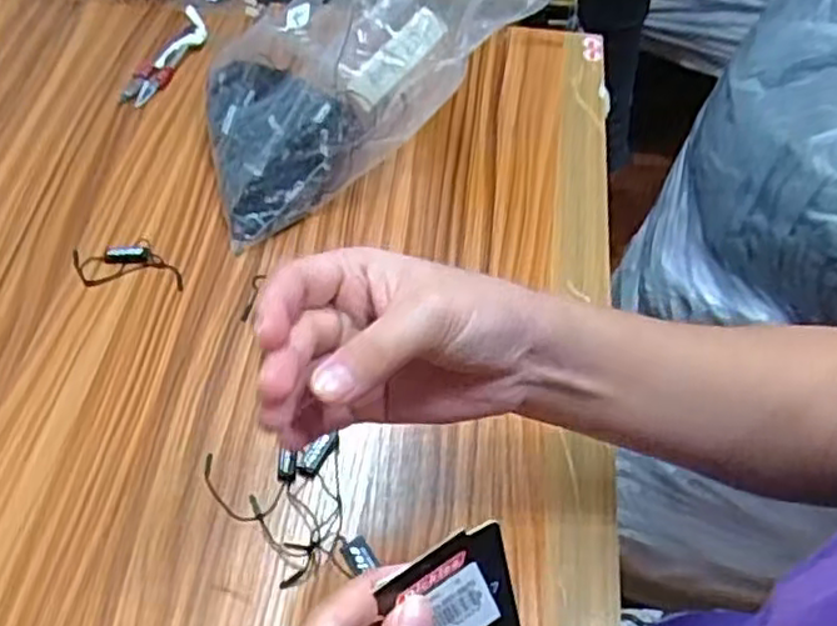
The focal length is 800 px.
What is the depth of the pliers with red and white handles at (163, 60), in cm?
63.7
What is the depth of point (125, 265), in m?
0.504
